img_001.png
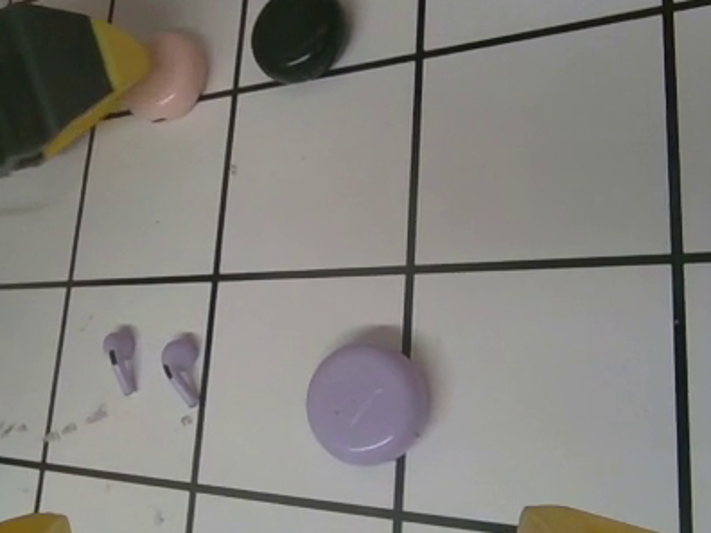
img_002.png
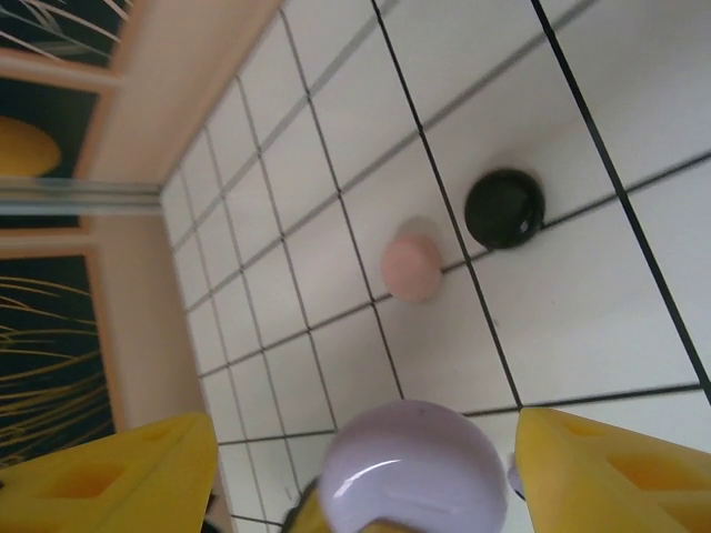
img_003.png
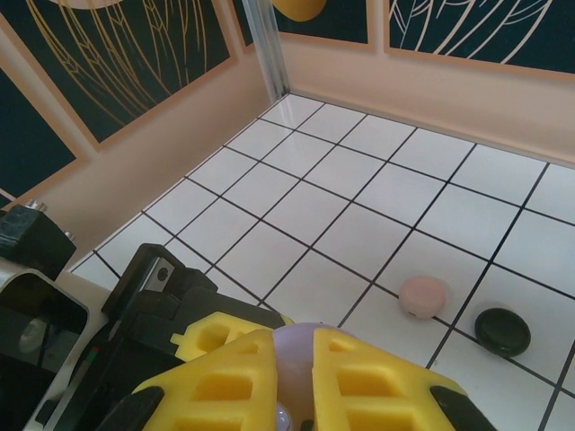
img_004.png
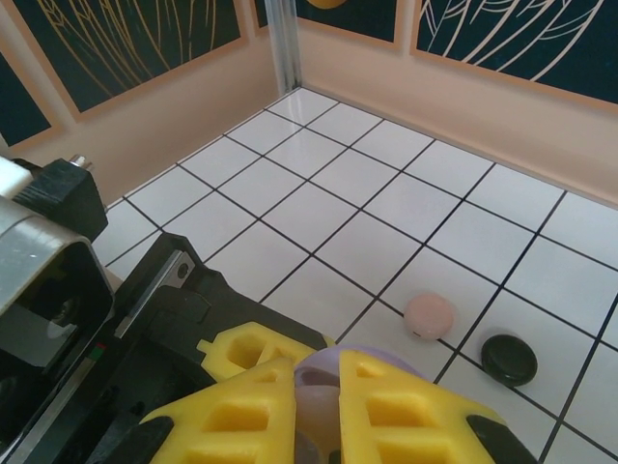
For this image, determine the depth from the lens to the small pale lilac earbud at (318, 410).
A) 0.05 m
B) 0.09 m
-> B) 0.09 m
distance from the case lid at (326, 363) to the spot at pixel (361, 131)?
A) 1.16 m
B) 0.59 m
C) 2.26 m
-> B) 0.59 m
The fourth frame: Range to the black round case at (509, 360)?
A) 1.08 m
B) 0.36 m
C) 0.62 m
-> B) 0.36 m
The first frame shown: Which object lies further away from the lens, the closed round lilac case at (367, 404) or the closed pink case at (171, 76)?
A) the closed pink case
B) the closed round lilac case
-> A) the closed pink case
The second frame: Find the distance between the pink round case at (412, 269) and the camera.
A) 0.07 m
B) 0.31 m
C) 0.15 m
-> B) 0.31 m
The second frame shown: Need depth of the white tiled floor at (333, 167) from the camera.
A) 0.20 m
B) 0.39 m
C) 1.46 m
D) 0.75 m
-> B) 0.39 m
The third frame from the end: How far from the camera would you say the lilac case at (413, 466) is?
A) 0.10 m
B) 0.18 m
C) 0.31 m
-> A) 0.10 m
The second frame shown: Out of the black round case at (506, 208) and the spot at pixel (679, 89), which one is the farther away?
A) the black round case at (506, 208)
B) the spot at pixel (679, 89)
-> A) the black round case at (506, 208)
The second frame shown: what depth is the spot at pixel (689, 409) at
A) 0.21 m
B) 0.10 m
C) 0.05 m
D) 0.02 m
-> A) 0.21 m
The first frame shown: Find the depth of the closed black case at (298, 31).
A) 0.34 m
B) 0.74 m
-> A) 0.34 m
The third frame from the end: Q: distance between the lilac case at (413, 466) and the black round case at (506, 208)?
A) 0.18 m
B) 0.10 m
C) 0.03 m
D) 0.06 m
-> A) 0.18 m
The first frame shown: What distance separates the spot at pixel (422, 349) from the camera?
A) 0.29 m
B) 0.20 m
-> A) 0.29 m
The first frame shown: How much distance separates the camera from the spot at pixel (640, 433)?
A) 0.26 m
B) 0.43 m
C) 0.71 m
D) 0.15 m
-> A) 0.26 m
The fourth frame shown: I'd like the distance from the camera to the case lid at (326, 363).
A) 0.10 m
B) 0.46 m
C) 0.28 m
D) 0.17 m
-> A) 0.10 m
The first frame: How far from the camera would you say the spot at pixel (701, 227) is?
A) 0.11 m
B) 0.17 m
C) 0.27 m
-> C) 0.27 m
